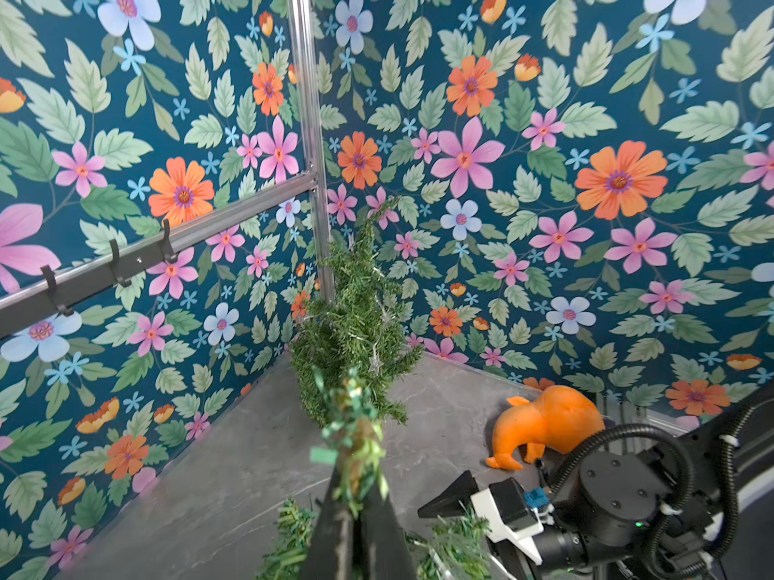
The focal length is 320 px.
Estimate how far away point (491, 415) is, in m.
0.725
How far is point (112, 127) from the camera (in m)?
0.449
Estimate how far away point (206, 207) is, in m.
0.603
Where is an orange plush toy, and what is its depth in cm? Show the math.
Position in the image: (560, 419)
Edge pixels: (492, 441), (594, 405)
Span in pixels = √((594 - 492)² + (441 - 405)²) = 108 px
True span ≈ 19.9 cm
Depth = focal length · true span / span in pixels = 320 · 19.9 / 108 = 59.0 cm
